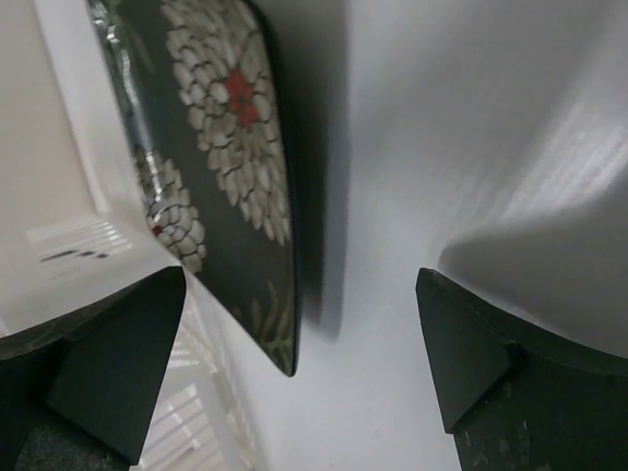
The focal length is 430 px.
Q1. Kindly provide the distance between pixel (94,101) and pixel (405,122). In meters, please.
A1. 0.416 metres

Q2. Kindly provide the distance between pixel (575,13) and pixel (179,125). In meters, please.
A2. 0.218 metres

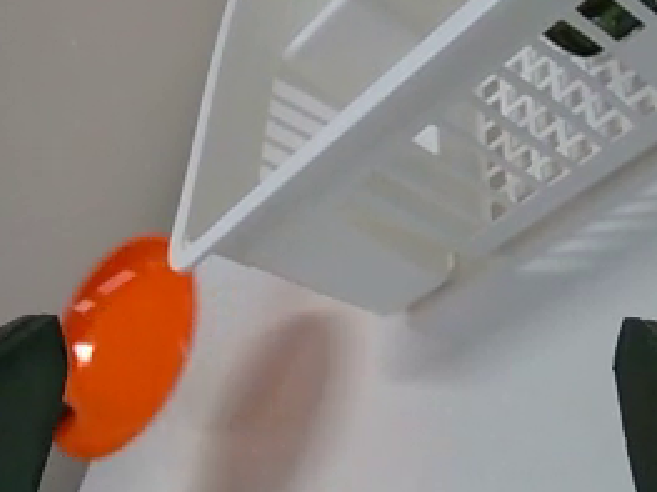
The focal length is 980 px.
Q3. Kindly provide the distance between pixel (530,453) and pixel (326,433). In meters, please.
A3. 0.178 metres

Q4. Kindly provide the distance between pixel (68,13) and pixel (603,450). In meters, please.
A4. 0.742 metres

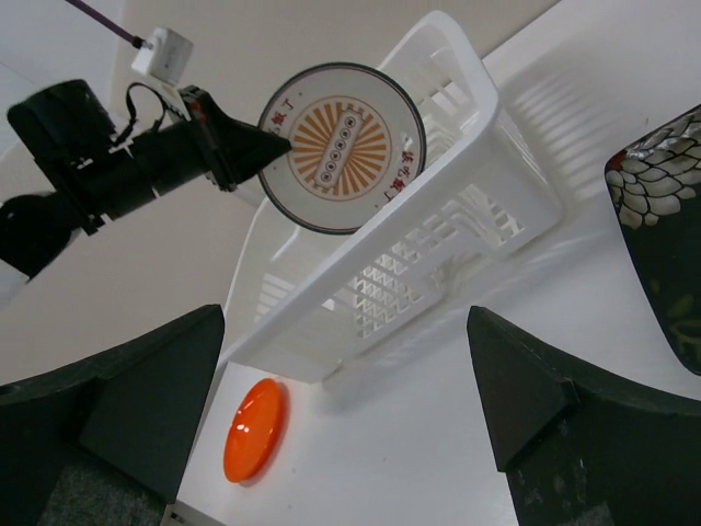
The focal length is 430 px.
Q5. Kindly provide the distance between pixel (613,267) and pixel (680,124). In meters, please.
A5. 0.114 metres

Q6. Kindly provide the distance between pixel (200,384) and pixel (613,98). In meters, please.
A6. 0.443 metres

